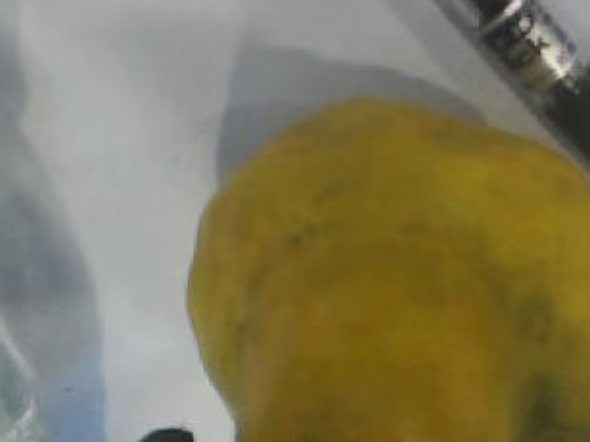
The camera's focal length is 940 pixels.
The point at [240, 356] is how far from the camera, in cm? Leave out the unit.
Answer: 12.3
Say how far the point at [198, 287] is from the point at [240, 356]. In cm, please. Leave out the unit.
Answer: 2.5
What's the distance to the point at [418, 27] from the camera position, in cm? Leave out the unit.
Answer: 16.3
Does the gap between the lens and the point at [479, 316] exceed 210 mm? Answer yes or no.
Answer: No
